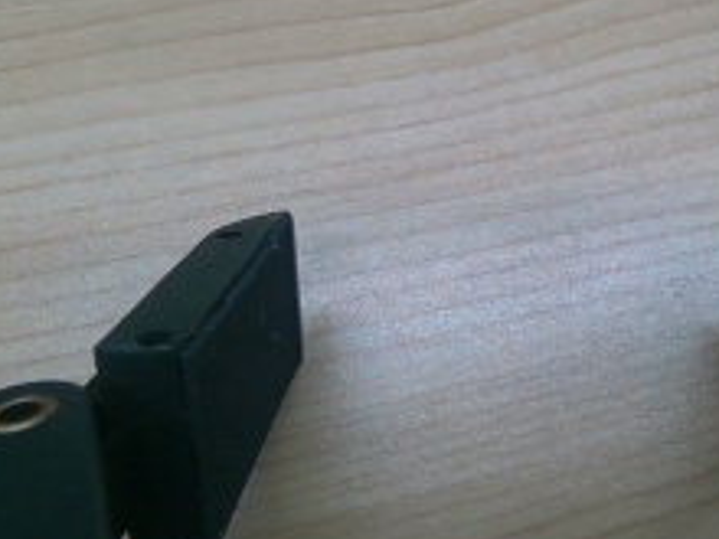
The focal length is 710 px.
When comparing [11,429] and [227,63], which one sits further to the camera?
[227,63]

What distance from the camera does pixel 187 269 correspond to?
83 mm

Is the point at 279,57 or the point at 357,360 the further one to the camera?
the point at 279,57

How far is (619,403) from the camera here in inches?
4.00

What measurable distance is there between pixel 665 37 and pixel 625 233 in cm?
4.5

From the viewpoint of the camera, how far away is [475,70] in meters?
0.13

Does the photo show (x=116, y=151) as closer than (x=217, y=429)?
No

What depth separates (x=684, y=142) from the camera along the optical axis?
118mm

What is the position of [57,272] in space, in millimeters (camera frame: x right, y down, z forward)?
(-48, 0, 122)

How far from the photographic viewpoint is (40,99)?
13.8 centimetres

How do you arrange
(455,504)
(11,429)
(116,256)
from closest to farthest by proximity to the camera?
(11,429), (455,504), (116,256)

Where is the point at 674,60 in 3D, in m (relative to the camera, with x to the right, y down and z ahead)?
(0.060, -0.040, 0.126)

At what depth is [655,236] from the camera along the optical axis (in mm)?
112

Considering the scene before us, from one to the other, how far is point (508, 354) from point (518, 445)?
0.01m

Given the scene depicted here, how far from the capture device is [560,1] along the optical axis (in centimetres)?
13.5

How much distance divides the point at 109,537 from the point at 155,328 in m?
0.02

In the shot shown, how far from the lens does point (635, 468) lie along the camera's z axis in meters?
0.10

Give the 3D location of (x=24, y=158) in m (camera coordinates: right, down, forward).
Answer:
(-0.058, -0.020, 0.133)

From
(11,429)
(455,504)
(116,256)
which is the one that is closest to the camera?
(11,429)

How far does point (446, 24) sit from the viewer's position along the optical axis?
13.6cm

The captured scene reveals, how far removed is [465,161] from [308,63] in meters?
0.04
